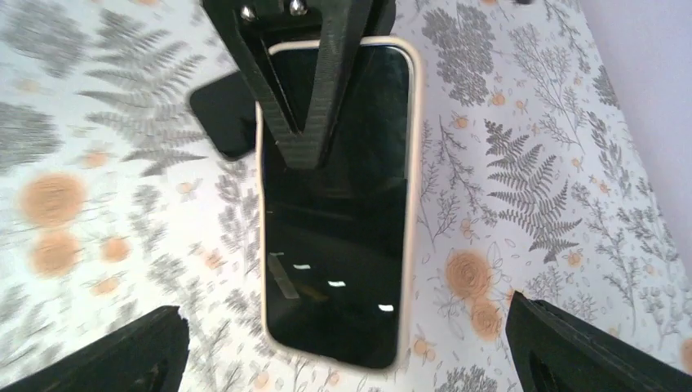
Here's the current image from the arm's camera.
[request] what correction lines the end effector up with the phone case at pixel (390, 41)? horizontal and vertical
Options: right by 13 mm, up by 69 mm | right by 13 mm, down by 69 mm
[reply] right by 13 mm, up by 69 mm
[request] How far past the fingertips, in the pointing direction, is the phone case at pixel (390, 41)?
Options: 129 mm | 47 mm | 78 mm
[reply] 78 mm
